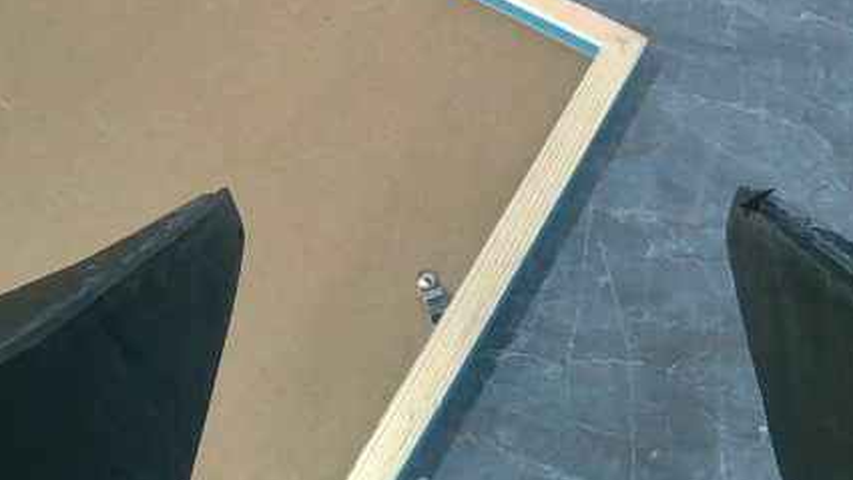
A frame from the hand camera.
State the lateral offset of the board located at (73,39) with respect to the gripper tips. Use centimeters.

Left 17.4 centimeters.

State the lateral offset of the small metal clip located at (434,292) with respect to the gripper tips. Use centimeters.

Left 1.9 centimeters.

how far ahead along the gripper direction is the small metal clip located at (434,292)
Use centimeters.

Approximately 6.8 centimeters.

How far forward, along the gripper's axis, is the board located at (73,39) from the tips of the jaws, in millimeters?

Approximately 171 millimeters.

